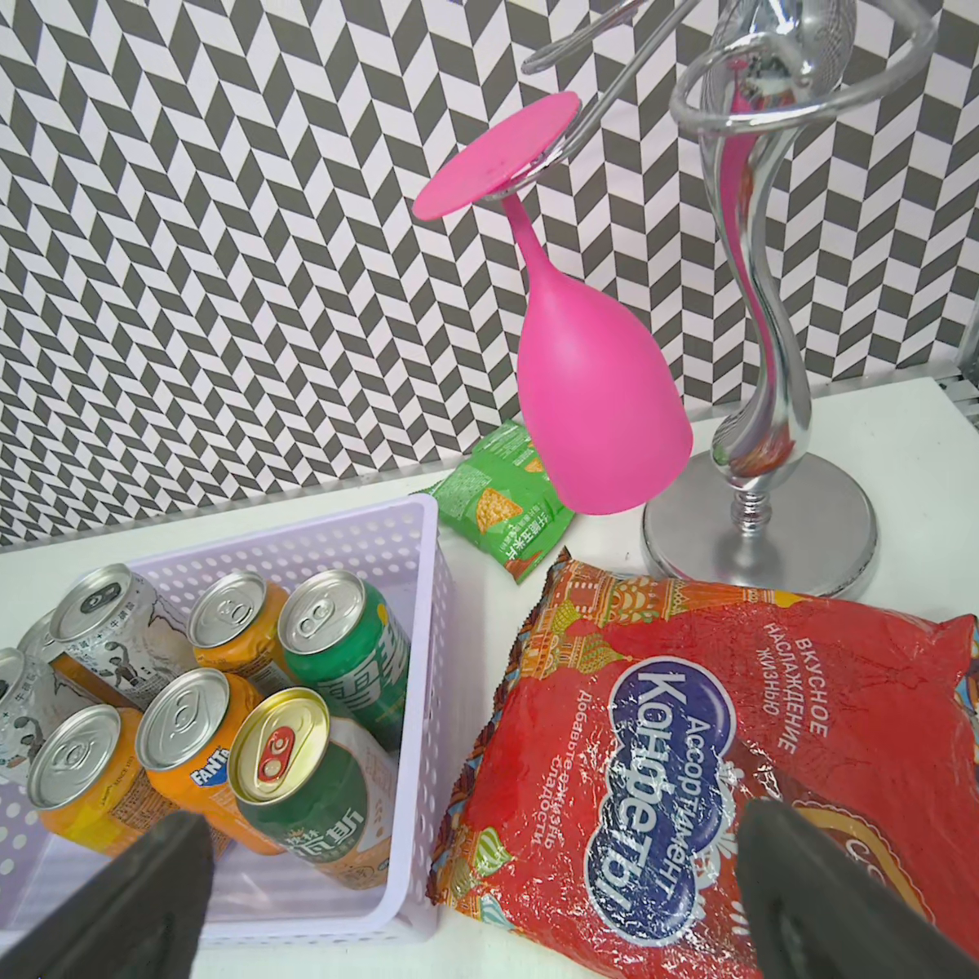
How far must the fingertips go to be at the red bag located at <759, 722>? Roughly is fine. 236 mm
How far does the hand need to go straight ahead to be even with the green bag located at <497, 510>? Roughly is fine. 340 mm
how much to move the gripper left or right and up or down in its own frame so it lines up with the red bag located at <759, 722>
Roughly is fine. right by 153 mm and down by 117 mm
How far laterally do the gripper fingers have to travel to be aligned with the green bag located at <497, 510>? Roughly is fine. right by 43 mm
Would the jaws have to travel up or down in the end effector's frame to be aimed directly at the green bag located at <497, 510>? down
